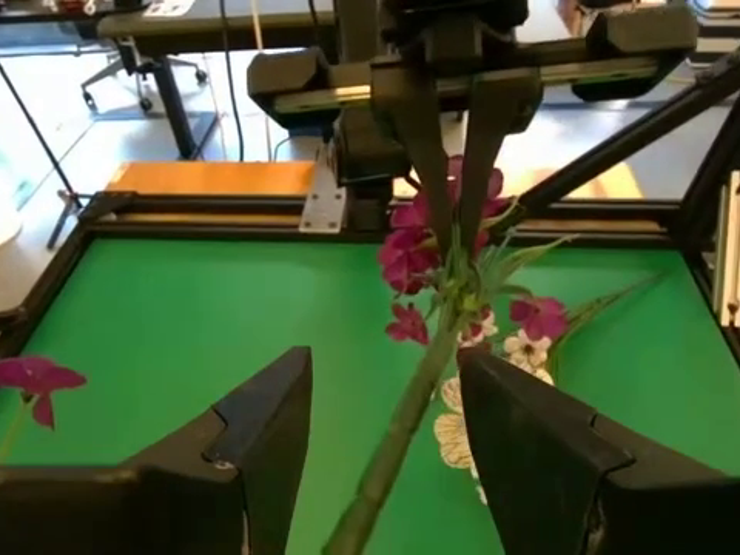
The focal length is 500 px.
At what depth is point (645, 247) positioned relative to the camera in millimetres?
605

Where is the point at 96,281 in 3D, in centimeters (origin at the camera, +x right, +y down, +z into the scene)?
(-33.4, 0.5, 58.9)

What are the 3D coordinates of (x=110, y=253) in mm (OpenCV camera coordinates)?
(-335, -31, 624)

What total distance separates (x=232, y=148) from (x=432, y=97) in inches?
91.65

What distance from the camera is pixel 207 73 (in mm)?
2840

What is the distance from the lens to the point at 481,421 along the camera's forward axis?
3.60 inches

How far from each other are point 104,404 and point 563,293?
0.496m

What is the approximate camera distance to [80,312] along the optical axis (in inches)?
21.88

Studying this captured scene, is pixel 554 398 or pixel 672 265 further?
pixel 672 265

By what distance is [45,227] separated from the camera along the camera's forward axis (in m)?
2.015

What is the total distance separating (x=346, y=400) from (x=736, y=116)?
460 millimetres

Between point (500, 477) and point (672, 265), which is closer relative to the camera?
point (500, 477)

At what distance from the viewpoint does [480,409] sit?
0.092m

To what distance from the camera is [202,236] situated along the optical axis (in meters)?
0.637

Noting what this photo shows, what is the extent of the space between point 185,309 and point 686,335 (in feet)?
1.761

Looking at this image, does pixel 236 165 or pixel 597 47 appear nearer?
pixel 597 47

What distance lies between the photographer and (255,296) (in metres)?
0.573
